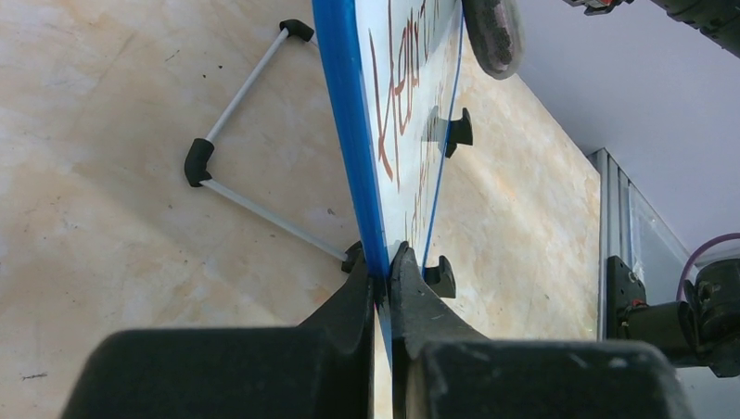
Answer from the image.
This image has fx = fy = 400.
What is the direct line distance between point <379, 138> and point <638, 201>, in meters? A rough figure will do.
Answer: 0.68 m
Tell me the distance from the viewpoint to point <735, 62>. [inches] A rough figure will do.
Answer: 19 in
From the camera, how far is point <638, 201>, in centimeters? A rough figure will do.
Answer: 62 cm
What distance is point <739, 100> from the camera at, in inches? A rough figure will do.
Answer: 20 in
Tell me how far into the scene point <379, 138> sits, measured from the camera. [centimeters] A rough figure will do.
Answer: 10 cm
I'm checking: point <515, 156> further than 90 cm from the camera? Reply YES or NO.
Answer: NO
